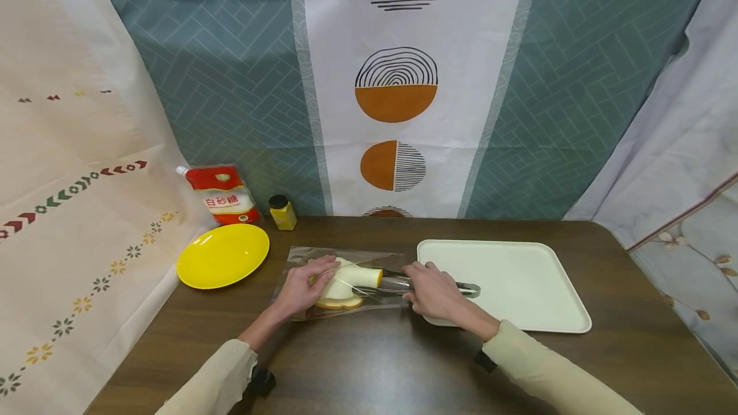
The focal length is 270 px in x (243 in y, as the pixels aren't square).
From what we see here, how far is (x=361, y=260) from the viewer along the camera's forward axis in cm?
56.9

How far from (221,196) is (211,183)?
0.04 metres

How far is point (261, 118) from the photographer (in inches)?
19.83

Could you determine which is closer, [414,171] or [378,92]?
[378,92]

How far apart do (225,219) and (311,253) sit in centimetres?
26.4

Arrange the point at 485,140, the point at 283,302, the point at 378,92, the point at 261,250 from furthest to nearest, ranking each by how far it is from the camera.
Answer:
the point at 261,250
the point at 485,140
the point at 378,92
the point at 283,302

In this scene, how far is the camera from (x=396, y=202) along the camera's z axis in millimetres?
708

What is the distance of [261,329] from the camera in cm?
41.3

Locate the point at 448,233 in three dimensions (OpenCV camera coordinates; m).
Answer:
(0.196, 0.072, 0.701)

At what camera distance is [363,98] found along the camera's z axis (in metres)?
0.51

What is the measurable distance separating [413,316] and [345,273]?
15.8cm

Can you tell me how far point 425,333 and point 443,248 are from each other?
203mm

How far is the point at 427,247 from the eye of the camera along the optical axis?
62.1cm

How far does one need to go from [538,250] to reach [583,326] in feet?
0.57

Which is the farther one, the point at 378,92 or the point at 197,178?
the point at 197,178

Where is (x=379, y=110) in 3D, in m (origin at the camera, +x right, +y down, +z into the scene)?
(0.013, -0.210, 0.528)

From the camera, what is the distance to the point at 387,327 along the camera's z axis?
510 millimetres

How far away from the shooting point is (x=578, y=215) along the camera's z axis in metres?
0.68

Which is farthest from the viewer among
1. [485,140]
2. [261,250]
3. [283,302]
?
[261,250]

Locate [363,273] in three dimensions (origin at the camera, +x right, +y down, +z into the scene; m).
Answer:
(-0.019, 0.140, 0.525)

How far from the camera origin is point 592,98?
0.49 m

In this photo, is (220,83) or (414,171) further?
(414,171)

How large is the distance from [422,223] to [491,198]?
0.608ft
